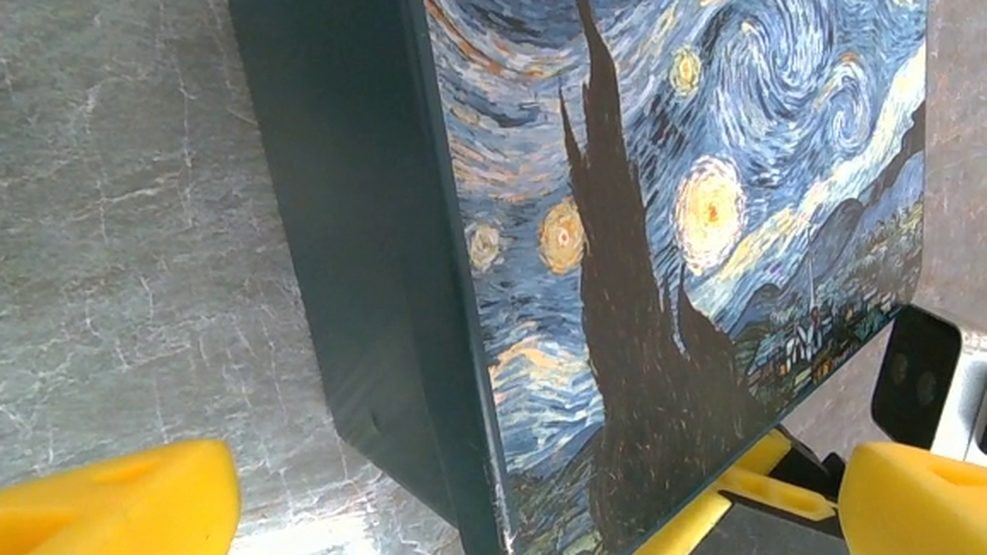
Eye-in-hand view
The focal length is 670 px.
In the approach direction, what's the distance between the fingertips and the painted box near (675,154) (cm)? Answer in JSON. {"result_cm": 4.9}
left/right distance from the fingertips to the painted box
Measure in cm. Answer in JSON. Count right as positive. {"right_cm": 2.5}
